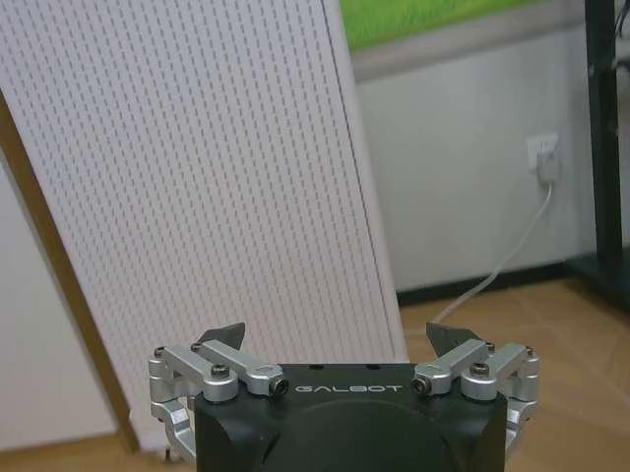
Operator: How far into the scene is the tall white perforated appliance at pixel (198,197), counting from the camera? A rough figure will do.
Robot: 63 centimetres from the camera.
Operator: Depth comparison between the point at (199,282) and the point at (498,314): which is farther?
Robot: I'd go with the point at (498,314).
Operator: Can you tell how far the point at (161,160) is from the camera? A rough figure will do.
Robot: Roughly 62 centimetres.
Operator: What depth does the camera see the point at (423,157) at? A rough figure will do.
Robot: Estimated at 111 centimetres.
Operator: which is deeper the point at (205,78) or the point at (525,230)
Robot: The point at (525,230) is deeper.
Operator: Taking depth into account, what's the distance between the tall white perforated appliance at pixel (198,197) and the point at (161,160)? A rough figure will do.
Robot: Estimated: 8 centimetres.
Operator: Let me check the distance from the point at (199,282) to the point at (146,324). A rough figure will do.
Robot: 13 centimetres
